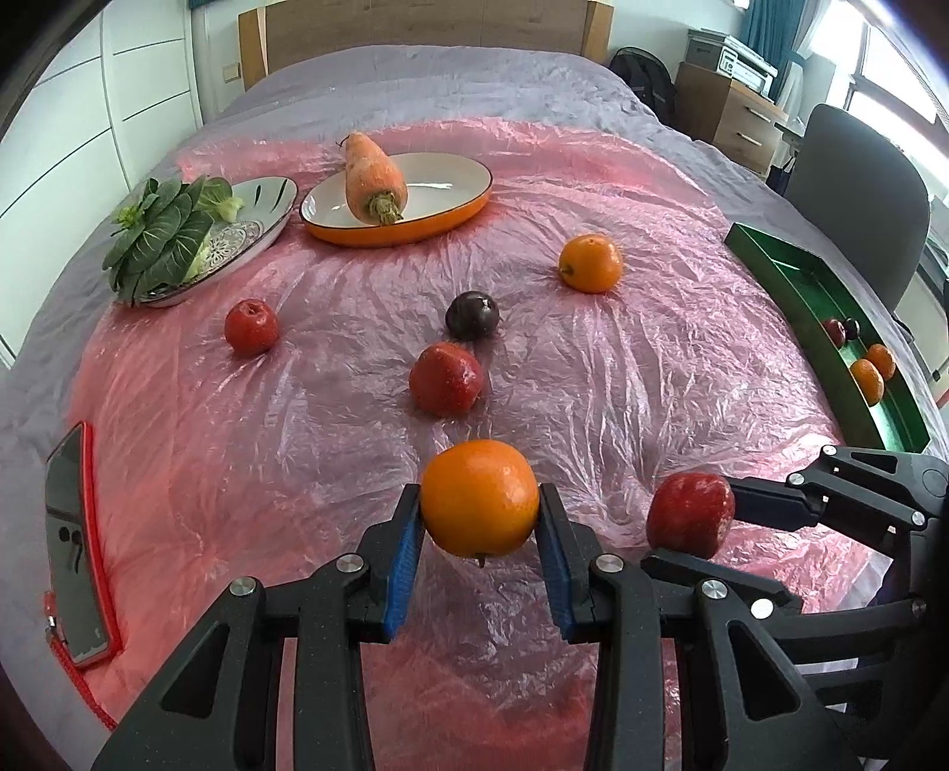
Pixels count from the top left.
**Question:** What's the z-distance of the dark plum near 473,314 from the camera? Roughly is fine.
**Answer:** 18 centimetres

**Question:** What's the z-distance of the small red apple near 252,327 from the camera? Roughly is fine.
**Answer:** 17 centimetres

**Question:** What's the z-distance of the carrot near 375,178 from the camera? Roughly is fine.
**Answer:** 23 centimetres

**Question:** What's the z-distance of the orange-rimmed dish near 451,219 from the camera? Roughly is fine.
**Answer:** 24 centimetres

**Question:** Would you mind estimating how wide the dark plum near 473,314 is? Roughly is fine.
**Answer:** 3 centimetres

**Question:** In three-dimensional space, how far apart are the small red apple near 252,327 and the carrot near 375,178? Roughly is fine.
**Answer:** 15 centimetres

